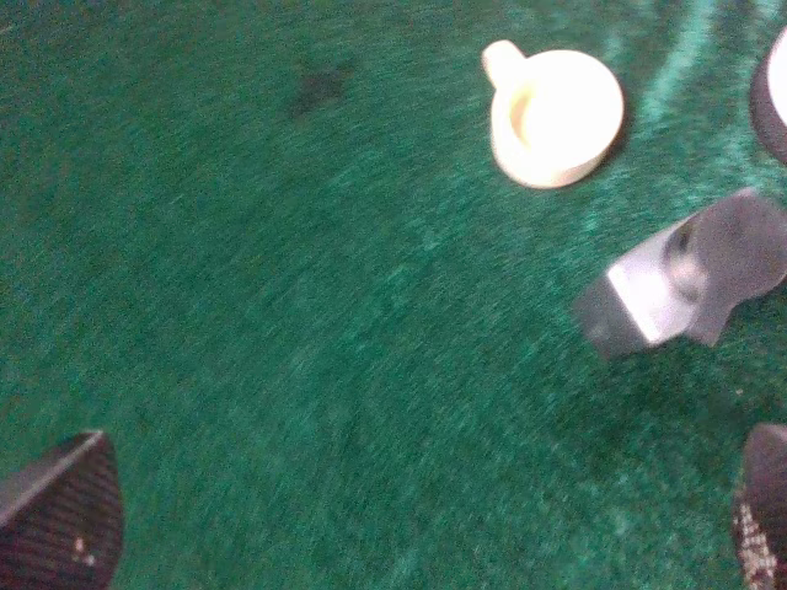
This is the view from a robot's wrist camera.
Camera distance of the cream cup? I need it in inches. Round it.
15

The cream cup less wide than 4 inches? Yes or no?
Yes

